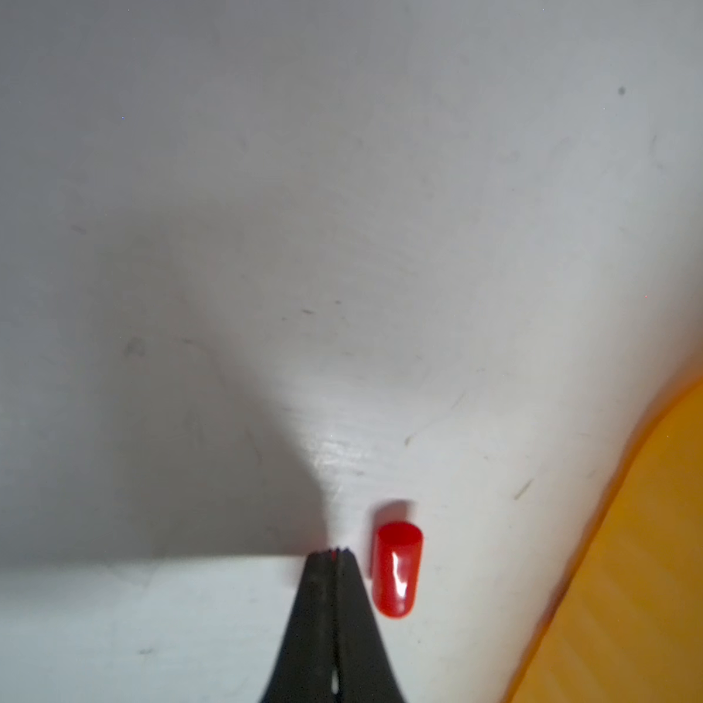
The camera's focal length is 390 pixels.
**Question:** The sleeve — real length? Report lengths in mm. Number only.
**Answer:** 25

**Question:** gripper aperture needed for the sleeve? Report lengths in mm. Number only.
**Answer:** 13

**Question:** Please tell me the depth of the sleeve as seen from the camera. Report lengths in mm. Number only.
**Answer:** 103

